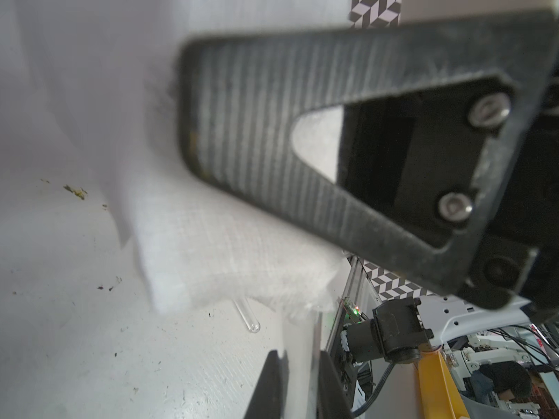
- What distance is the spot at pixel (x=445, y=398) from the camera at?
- The camera is 51.2 centimetres from the spot at pixel (x=445, y=398).
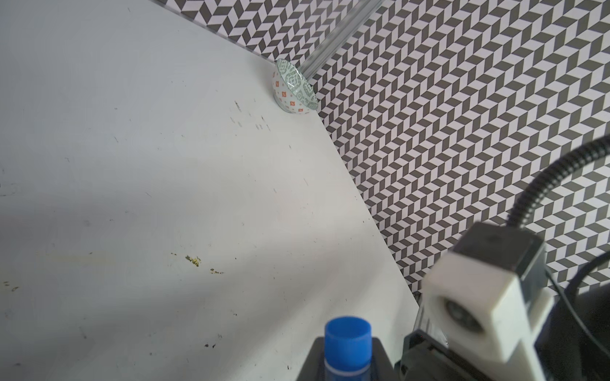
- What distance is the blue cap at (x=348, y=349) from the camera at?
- The camera is 7.5 centimetres from the blue cap at (x=348, y=349).
